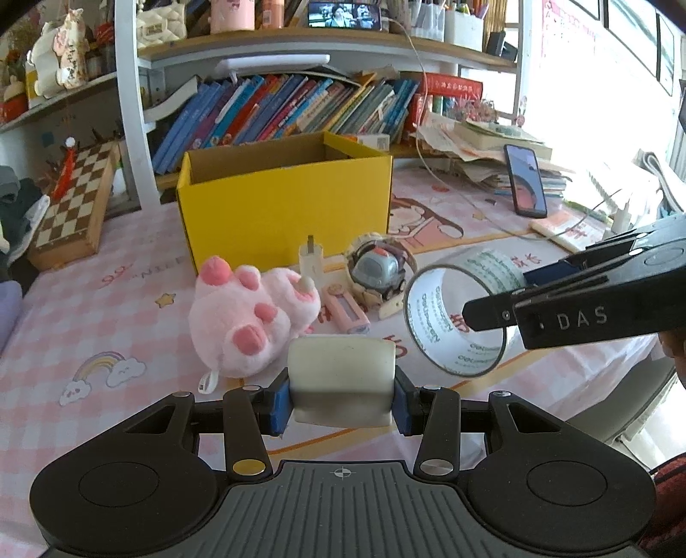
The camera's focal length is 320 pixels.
Which is farther out, point (x=227, y=97) or point (x=580, y=87)?
1: point (x=227, y=97)
2: point (x=580, y=87)
2
Compute the depth of point (x=142, y=291) in camera coordinates.
1: 172 mm
2: 330 mm
3: 90 mm
4: 47 mm
2
Could you estimate how far point (x=566, y=242) is from the camera?
1: 422 mm
2: 276 mm
1
